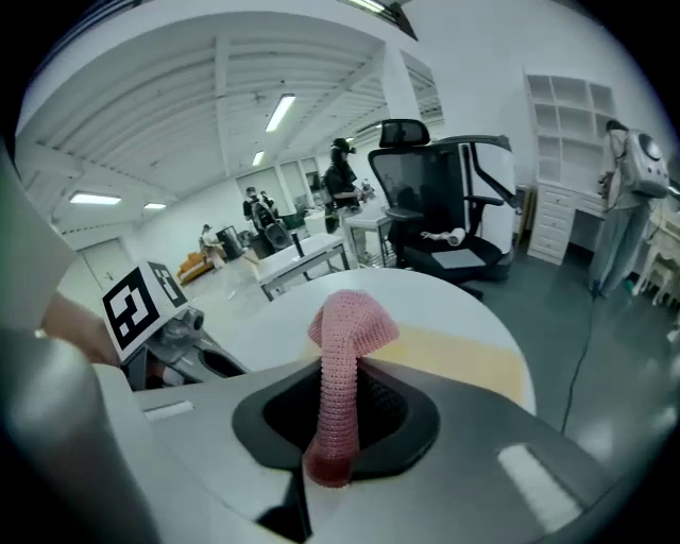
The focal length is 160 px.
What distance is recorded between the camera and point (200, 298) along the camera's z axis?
9.861ft

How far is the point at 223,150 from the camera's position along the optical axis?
246.4cm

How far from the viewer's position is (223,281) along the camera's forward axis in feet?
11.214

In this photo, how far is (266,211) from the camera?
2452mm

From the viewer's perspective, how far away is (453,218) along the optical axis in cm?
97.5

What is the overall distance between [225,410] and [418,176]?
1.239m

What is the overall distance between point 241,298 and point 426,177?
3035mm

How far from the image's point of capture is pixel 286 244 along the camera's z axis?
9.054 ft

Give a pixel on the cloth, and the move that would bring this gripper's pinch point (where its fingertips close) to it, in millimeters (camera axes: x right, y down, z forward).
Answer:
[343,341], offset (10, -17, -20)

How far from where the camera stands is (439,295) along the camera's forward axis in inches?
10.38

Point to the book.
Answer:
(468, 357)

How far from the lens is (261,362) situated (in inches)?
9.70

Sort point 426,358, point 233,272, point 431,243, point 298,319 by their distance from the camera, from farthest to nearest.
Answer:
point 233,272 > point 431,243 > point 298,319 > point 426,358

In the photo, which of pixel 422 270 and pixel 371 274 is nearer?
pixel 371 274

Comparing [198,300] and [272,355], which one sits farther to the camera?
[198,300]

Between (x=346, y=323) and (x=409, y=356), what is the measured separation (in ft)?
0.336

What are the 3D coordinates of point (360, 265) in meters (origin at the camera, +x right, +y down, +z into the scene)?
(0.275, -0.150, 1.993)

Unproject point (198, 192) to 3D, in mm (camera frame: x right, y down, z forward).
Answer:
(-4462, -2681, 3788)

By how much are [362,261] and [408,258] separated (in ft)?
4.011
